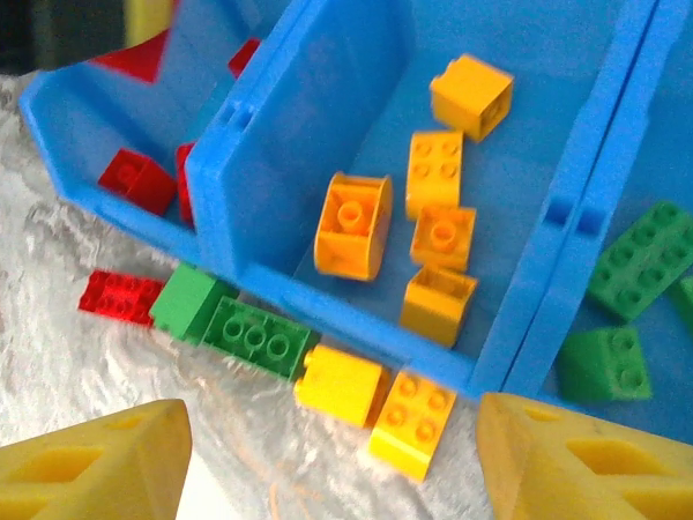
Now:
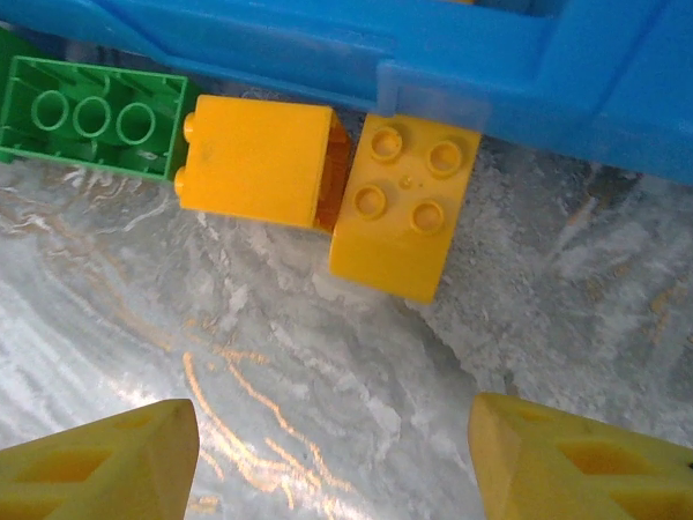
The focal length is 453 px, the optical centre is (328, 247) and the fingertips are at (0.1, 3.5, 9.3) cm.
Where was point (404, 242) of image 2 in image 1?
[410, 443]
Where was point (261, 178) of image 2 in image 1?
[341, 396]
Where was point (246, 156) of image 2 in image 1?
[335, 382]
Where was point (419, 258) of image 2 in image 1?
[417, 454]
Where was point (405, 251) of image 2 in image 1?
[410, 448]
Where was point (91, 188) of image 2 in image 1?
[237, 370]
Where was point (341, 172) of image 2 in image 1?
[382, 397]
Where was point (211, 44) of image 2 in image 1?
[329, 327]
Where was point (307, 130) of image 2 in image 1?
[368, 375]
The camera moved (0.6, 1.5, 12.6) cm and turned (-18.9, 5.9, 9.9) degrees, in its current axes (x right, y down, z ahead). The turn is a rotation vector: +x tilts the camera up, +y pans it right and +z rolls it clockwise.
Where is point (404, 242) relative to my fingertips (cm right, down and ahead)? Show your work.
Match in image 1: (410, 443)
Lens distortion: small, but the parallax is too slight for a reliable depth
Depth by eye ≈ 12.2 cm
Right of the camera = (x - centre x) * depth / focal length = (404 - 328) * 12.2 / 453 = 2.0 cm
Down from the camera = (y - centre y) * depth / focal length = (242 - 247) * 12.2 / 453 = -0.1 cm
From the fingertips = (right, down, depth) - fingertips = (2.0, -0.1, 12.2) - (0.1, 3.5, 9.3) = (1.9, -3.6, 2.9) cm
Between the fingers? no
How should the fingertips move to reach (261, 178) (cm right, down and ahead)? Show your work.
Match in image 1: (341, 396)
Lens distortion: small
Corrected for the turn = (341, 396) rotated by (18.9, -5.9, -9.9) degrees = (306, 242)
Parallax in y = 242 - 178 = 64 px
Pixels from centre = 242 - 247 = -5 px
Depth = (focal length * move down - pixels from centre * move ahead) / parallax = (453 * 1.5 - (-5) * 12.6) / 64 = (679.5 - (-63)) / 64 = 742.5 / 64 = 11.6 cm
Right of the camera = (x - centre x) * depth / focal length = (261 - 328) * 11.6 / 453 = -1.7 cm
Down from the camera = (y - centre y) * depth / focal length = (178 - 247) * 11.6 / 453 = -1.8 cm
From the fingertips = (right, down, depth) - fingertips = (-1.7, -1.8, 11.6) - (0.1, 3.5, 9.3) = (-1.8, -5.3, 2.3) cm
Between the fingers? no
